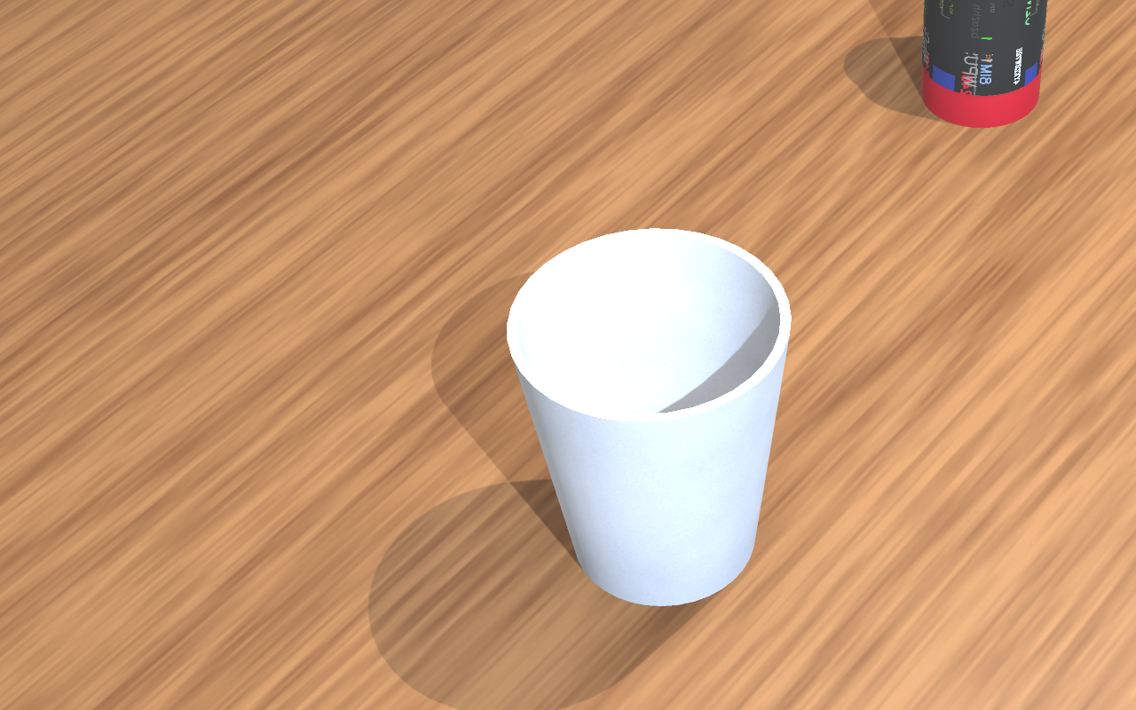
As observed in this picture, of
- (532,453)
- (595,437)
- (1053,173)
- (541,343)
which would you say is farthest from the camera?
(1053,173)

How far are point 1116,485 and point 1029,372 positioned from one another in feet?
0.184

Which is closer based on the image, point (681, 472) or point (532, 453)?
point (681, 472)

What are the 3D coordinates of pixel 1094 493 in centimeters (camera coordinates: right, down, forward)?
(16.4, 4.3, 68.6)

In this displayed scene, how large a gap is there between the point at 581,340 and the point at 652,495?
65 mm

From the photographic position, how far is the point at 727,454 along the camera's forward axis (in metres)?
0.617

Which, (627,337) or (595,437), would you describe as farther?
(627,337)

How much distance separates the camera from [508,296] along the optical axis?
77.5 centimetres

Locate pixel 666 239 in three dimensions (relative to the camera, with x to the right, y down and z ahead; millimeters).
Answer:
(29, -34, 651)

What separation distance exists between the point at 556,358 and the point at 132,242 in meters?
0.225

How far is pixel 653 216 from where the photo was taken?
80.1cm

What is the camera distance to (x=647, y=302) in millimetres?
665

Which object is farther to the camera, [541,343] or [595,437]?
[541,343]

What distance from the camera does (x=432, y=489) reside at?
71.0 cm

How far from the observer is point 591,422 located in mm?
601

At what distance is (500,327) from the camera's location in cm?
76.4

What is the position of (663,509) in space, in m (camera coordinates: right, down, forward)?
(0.027, 0.044, 0.628)

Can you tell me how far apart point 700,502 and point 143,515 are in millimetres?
195

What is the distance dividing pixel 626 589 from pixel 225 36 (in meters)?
0.352

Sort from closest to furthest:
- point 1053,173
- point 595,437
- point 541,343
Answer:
point 595,437
point 541,343
point 1053,173

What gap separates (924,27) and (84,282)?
323 mm

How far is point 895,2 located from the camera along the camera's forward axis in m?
0.885

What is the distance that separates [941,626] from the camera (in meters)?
0.653
